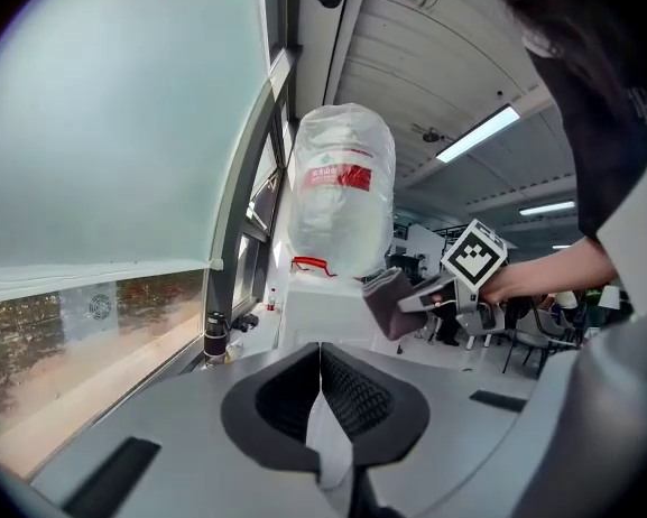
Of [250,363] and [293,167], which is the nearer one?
[250,363]

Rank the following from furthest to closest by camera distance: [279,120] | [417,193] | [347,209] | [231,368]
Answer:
[417,193], [279,120], [347,209], [231,368]

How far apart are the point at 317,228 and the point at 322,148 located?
0.21 meters

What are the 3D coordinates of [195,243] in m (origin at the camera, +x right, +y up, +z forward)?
(-0.536, 0.064, 0.609)

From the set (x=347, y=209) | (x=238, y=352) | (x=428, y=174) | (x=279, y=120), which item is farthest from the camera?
(x=428, y=174)

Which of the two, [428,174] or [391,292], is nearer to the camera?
[391,292]

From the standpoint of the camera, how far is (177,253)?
1.636 ft

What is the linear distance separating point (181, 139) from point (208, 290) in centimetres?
66.2

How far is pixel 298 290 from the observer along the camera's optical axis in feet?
1.02

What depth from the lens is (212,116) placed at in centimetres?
48.0

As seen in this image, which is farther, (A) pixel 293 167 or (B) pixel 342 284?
(A) pixel 293 167

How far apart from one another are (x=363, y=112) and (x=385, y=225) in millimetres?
310

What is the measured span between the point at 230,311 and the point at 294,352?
0.87 meters

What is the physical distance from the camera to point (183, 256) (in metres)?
0.54

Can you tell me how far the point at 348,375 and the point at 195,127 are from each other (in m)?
0.78

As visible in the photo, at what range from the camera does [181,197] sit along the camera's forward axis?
1.528ft

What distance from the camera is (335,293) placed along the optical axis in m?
0.33

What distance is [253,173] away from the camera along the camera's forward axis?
2.619ft

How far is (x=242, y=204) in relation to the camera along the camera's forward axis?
0.77 meters

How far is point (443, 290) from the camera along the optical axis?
0.23 meters

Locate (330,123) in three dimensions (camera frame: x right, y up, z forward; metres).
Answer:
(0.019, 0.345, 0.367)

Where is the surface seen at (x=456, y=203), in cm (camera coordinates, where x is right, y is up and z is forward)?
(318.4, 132.0, 336.8)

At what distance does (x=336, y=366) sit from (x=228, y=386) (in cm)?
5.7
